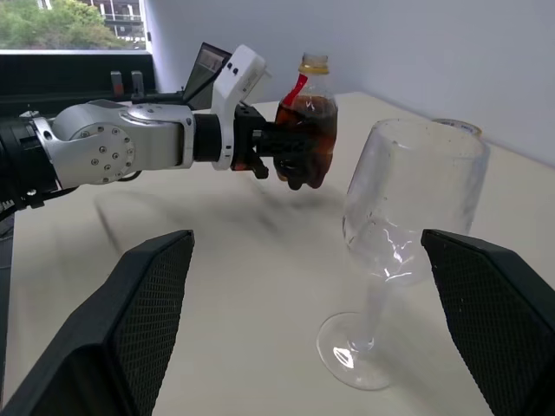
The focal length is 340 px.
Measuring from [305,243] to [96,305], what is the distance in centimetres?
33.1

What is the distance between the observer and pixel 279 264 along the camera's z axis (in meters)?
0.35

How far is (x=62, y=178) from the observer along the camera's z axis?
290 mm

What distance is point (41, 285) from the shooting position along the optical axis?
0.31m

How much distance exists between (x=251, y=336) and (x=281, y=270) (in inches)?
3.24

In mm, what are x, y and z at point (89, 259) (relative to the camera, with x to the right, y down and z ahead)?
(-183, 53, 344)

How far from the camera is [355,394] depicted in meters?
0.24

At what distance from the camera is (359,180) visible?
0.20 m

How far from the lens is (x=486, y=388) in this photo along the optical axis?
74 mm

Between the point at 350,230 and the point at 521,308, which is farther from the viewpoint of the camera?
the point at 350,230

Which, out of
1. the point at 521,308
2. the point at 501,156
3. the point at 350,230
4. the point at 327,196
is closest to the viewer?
the point at 521,308

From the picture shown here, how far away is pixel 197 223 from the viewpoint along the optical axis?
0.40 m

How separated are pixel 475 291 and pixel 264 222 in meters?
0.34

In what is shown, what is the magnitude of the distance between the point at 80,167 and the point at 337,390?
27.5 cm

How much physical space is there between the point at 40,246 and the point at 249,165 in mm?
236

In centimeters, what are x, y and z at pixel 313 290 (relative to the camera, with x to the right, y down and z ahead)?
(4.0, 8.0, 32.7)

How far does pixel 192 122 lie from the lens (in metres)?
0.34

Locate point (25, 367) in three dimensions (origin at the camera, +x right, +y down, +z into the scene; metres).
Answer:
(-0.180, 0.118, 0.249)

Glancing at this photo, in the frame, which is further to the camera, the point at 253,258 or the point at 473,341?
the point at 253,258

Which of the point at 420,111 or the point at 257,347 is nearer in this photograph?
the point at 257,347

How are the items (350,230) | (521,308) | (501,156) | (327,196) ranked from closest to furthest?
(521,308), (350,230), (327,196), (501,156)

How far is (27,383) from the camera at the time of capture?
52 mm

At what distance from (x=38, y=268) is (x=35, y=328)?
0.07 metres
